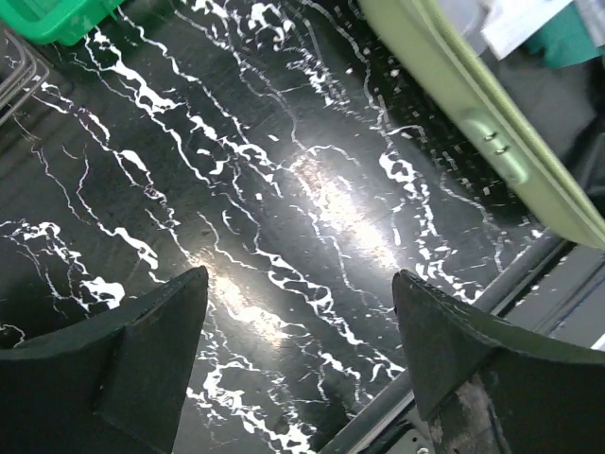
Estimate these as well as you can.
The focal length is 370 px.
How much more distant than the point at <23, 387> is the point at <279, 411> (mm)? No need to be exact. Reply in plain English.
Estimated 349 millimetres.
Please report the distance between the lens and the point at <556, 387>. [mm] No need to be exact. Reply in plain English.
54 millimetres from the camera.
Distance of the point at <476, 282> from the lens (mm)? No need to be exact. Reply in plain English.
It's 425 millimetres away.
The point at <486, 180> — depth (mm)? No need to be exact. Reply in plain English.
Roughly 412 millimetres from the viewpoint.
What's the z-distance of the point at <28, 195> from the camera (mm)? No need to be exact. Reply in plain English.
It's roughly 333 millimetres from the lens.
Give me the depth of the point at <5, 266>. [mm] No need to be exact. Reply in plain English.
I'd say 336 millimetres.
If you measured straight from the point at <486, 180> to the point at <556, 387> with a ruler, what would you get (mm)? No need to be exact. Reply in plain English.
Best guess: 403 millimetres.
